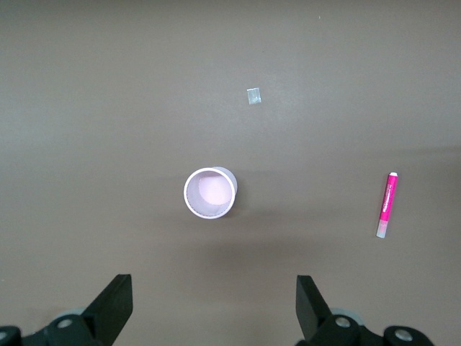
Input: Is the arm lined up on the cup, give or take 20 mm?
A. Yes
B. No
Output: B. No
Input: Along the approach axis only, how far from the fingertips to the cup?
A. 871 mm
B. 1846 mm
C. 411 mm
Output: C. 411 mm
